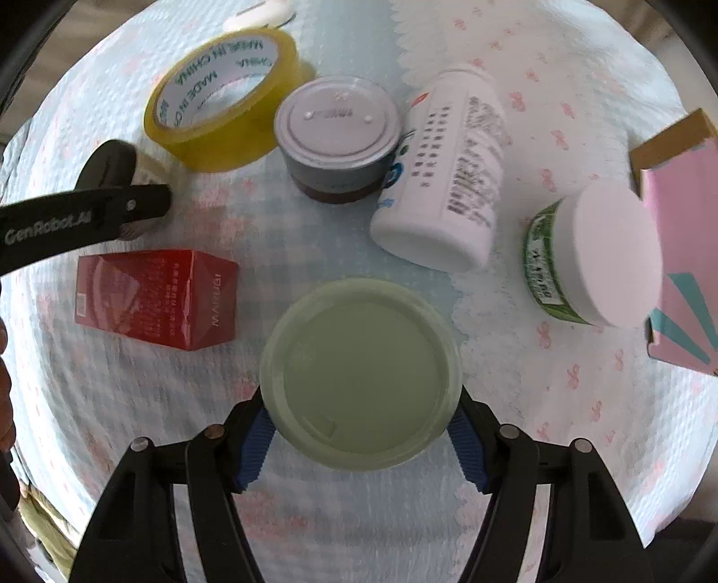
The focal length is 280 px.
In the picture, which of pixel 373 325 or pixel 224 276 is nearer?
pixel 373 325

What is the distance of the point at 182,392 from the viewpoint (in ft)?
0.405

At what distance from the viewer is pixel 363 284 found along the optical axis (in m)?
0.091

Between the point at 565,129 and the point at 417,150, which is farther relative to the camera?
the point at 565,129

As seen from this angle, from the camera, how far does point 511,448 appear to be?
6.4 cm

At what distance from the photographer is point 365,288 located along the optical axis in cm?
9.1

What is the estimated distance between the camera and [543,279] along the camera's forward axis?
0.101 meters

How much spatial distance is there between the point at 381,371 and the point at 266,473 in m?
0.096

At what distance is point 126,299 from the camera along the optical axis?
92mm

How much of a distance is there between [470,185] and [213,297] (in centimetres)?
10.9

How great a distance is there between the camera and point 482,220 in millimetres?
82

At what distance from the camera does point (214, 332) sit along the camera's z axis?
0.107 metres

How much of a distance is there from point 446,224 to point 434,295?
0.045m

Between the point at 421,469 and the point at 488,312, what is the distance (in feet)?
0.275

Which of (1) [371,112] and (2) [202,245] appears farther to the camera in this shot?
(2) [202,245]

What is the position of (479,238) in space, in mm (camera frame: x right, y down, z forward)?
(39, -21, 82)

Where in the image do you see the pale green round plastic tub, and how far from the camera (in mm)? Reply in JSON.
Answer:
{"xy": [360, 377], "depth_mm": 90}

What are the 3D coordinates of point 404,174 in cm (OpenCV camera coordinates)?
(1.5, -4.3, 8.5)
